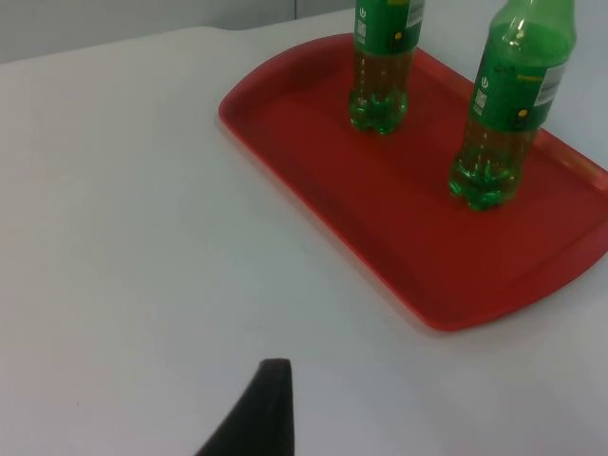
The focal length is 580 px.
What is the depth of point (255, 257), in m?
0.499
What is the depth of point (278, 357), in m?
0.438
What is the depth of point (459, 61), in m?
0.701
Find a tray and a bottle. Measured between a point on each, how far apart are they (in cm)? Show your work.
Tray: pixel (461, 266), depth ~ 49.6 cm
Bottle: pixel (530, 43), depth ~ 41.8 cm
Offset across the image ~ 16.5 cm
Depth offset = 49.6 - 41.8 = 7.8 cm
Distance = sqrt(offset across the image**2 + depth offset**2) = sqrt(16.5**2 + 7.8**2) = 18.3 cm
